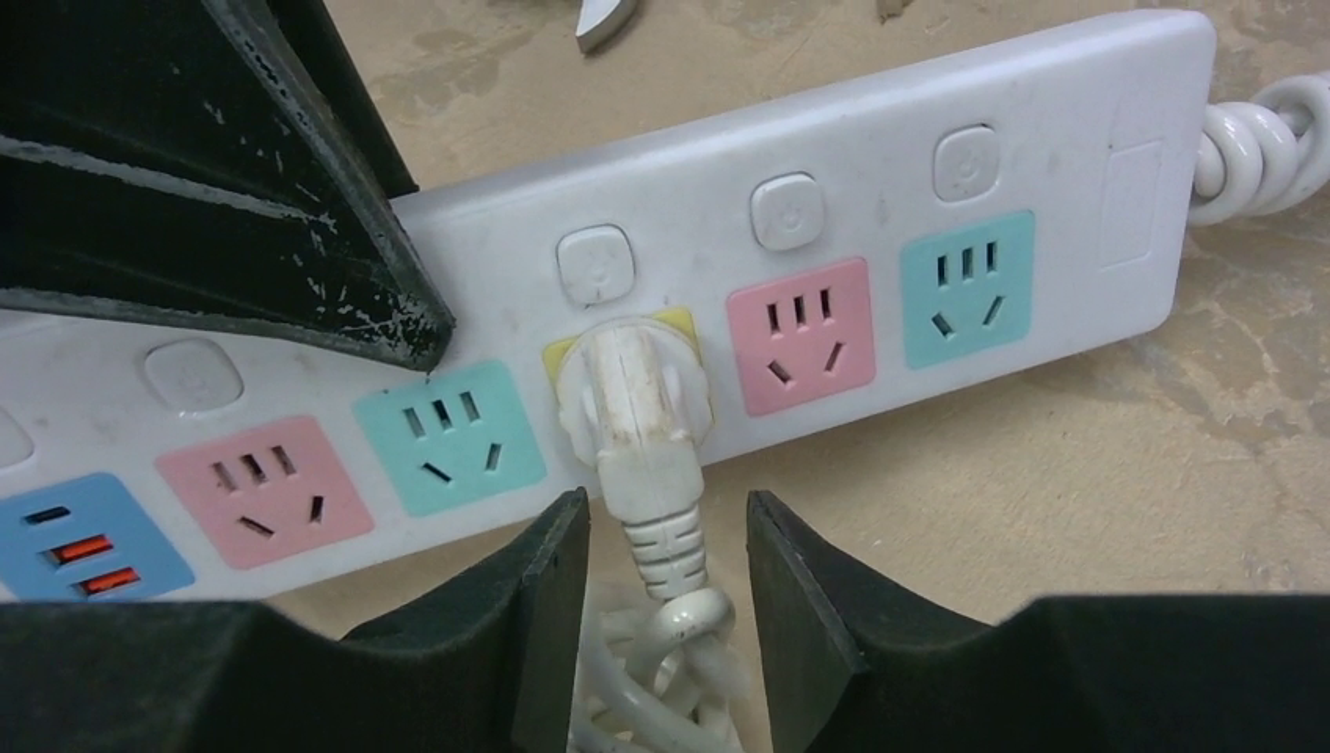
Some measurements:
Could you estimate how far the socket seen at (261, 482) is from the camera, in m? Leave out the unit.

0.144

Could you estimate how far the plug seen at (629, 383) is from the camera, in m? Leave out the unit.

0.131

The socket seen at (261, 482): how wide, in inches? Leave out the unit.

1.3

